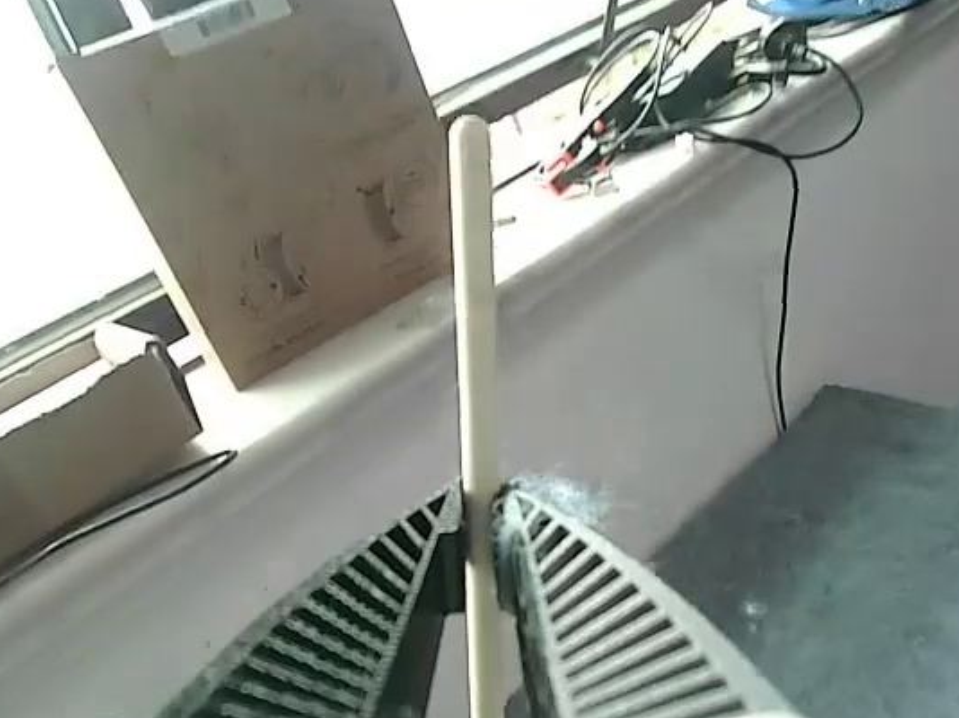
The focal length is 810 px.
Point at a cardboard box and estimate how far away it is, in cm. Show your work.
Pixel: (263, 158)
Edge pixels: (226, 32), (338, 331)
Size in pixels = sqrt((338 - 226)**2 + (331 - 32)**2) = 319 px
True size ~ 17.2 cm
Depth = focal length * true size / size in pixels = 810 * 17.2 / 319 = 43.7 cm
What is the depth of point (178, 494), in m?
0.390
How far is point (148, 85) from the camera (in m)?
0.411
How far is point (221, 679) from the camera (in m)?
0.090
